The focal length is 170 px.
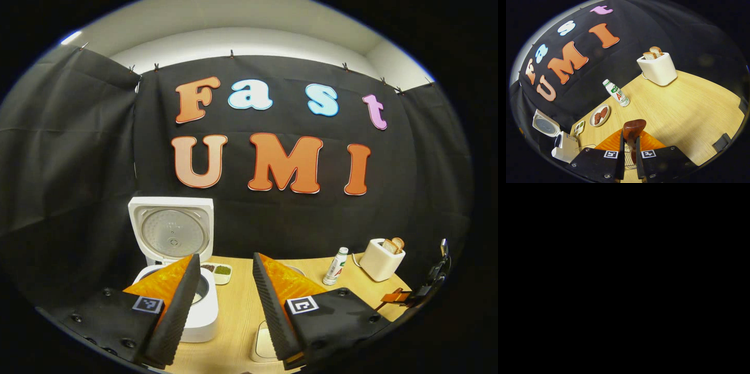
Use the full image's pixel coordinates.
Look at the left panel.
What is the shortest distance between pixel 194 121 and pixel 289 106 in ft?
1.758

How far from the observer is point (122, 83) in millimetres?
663

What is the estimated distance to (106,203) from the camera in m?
0.645

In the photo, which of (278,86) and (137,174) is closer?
(278,86)

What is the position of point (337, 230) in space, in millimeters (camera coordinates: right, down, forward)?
(516, 275, 822)

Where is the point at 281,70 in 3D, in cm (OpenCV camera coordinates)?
(22.4, -78.5, 75.0)

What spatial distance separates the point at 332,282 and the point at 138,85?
1.793 metres

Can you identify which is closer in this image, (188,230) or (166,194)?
(188,230)

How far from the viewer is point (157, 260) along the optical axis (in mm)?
442

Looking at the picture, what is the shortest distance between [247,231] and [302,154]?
532 millimetres

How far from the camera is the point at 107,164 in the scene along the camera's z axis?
2.141 ft

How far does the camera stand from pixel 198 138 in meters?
0.837

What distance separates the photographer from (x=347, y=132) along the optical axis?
0.757 metres

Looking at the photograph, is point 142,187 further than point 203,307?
Yes

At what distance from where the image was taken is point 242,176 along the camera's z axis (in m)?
0.834

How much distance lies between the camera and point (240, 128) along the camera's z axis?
31.74 inches

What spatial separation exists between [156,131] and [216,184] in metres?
0.571
